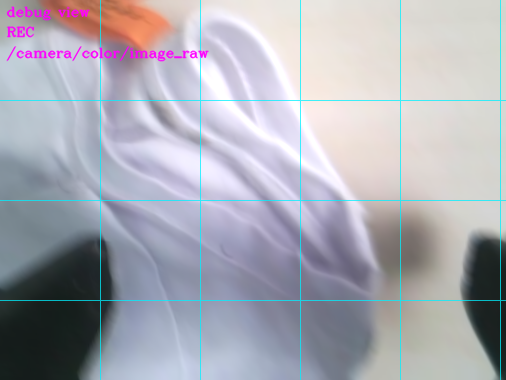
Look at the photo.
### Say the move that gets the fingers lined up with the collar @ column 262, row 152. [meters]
Shift 0.009 m to the left and 0.026 m up.

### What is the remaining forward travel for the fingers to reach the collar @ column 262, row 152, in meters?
0.020 m in the pointing direction.

